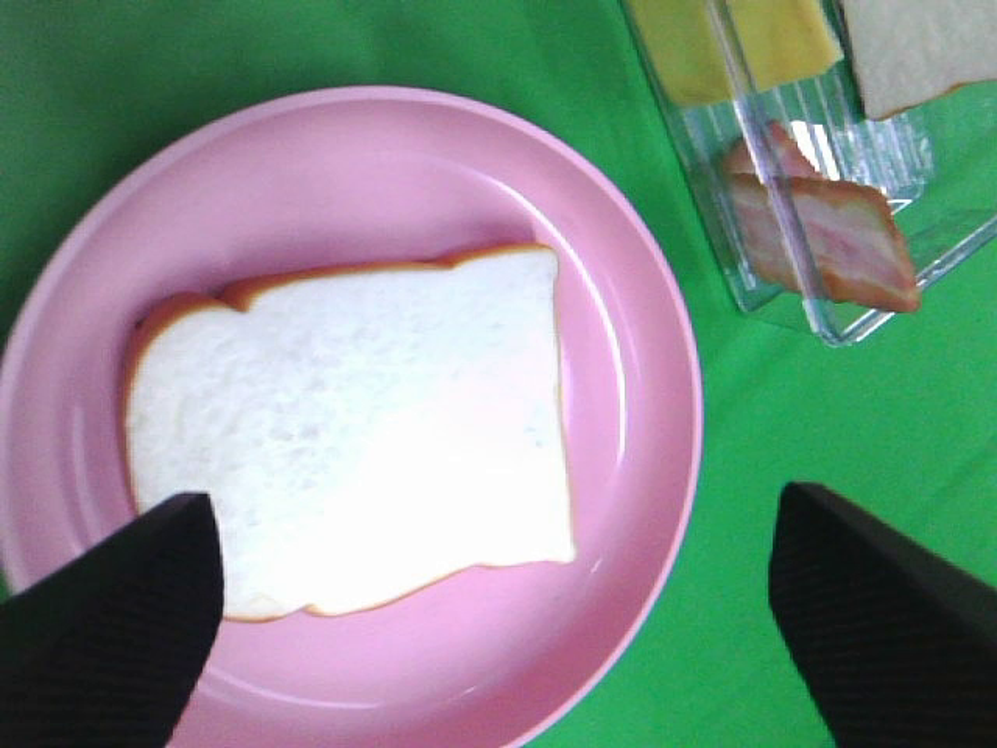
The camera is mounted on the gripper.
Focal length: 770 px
Query: What translation, sideways and vertical only, points the jaws at the pink round plate at pixel (340, 175), in millimeters?
Result: left: 44mm, up: 37mm
Query: How much space is there between your fingertips and the bread at pixel (362, 416), in millimeters?
Result: 107mm
